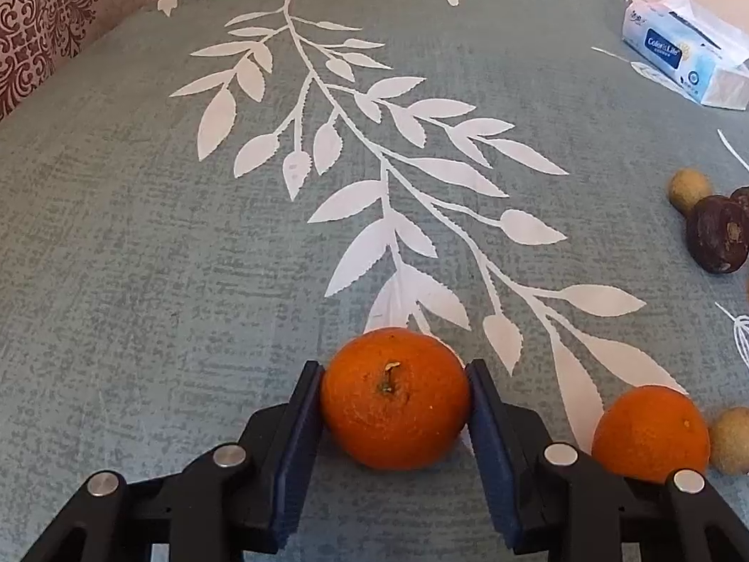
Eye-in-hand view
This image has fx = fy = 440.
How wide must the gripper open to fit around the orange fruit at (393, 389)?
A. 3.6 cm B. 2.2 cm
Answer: A
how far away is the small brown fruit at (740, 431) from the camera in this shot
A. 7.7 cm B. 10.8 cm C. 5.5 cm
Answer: B
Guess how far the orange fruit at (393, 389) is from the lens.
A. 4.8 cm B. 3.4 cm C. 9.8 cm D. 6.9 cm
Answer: C
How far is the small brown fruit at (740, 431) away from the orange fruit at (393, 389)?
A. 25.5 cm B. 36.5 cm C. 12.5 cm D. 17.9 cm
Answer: C
